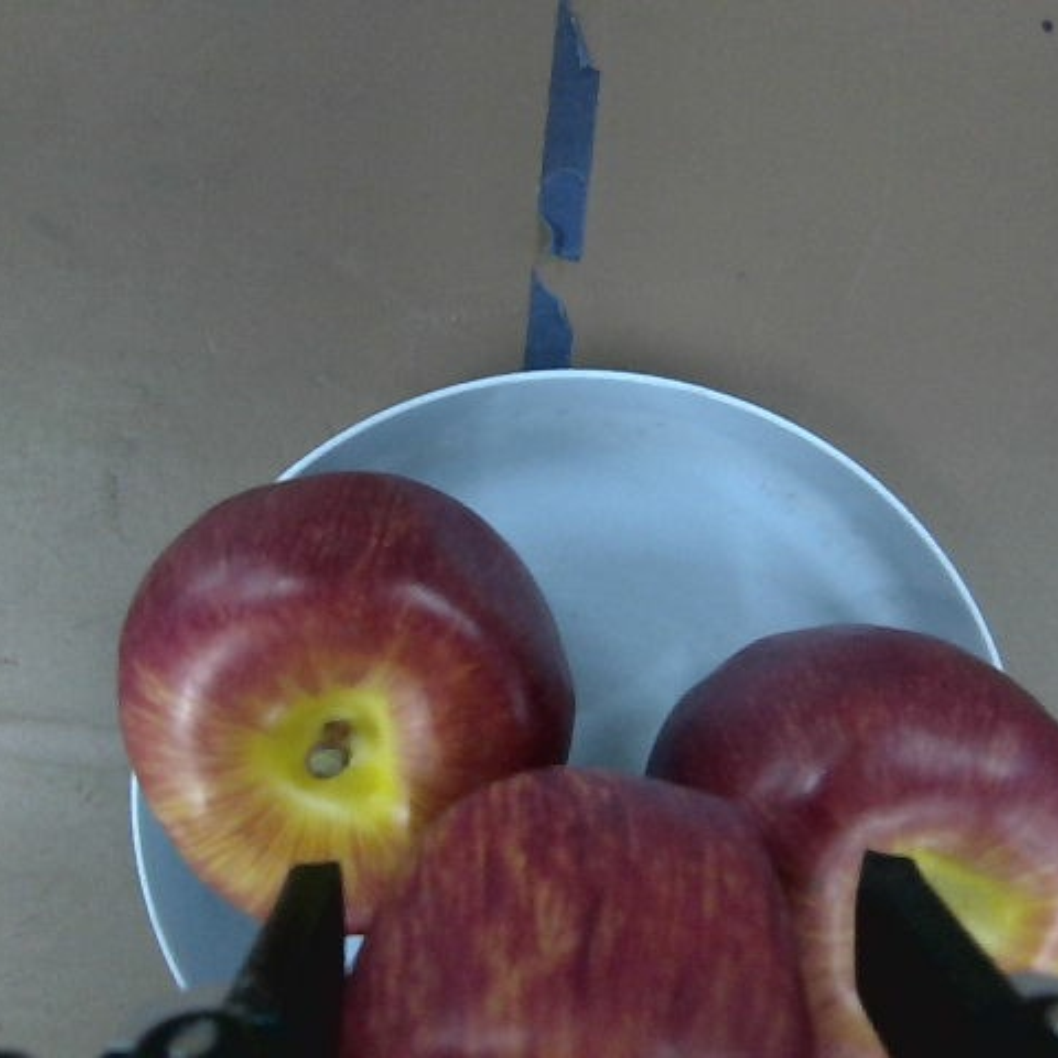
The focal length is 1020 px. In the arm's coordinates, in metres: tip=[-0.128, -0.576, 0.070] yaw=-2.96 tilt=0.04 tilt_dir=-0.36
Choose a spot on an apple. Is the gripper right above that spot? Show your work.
Apple: pixel (569, 915)
Spot straight below the gripper: (586, 775)
Error right in the image ~ -0.005 m
Error up in the image ~ 0.018 m (as if seen from straight overhead; perspective puts the point's pixel below the landing spot)
Image right, in the arm's axes = (cos(yaw), sin(yaw)) = (cos(-2.96), sin(-2.96)) = (-0.984, -0.181)
Image up, in the arm's axes = (-sin(yaw), cos(yaw)) = (0.181, -0.984)
Move = error right * image right + error up * image up = -0.005 * (-0.984, -0.181) + 0.018 * (0.181, -0.984) = (0.008, -0.017) m
Target = tip + move = (-0.128, -0.576) + (0.008, -0.017) = (-0.120, -0.593) m
Length of the move = sqrt(0.008**2 + (-0.017)**2) = 0.019 m
Lined up (within 0.02 m)? 0.019 < 0.02, so yes
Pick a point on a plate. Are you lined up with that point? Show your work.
Plate: pixel (693, 497)
Spot straight below the gripper: (586, 775)
Error right in the image ~ 0.022 m
Error up in the image ~ 0.061 m
Image right, in the arm's axes = (cos(yaw), sin(yaw)) = (cos(-2.96), sin(-2.96)) = (-0.984, -0.181)
Image up, in the arm's axes = (-sin(yaw), cos(yaw)) = (0.181, -0.984)
Move = error right * image right + error up * image up = 0.022 * (-0.984, -0.181) + 0.061 * (0.181, -0.984) = (-0.011, -0.064) m
Target = tip + move = (-0.128, -0.576) + (-0.011, -0.064) = (-0.139, -0.640) m
Length of the move = sqrt((-0.011)**2 + (-0.064)**2) = 0.065 m
Lined up (within 0.02 m)? 0.065 >= 0.02, so no
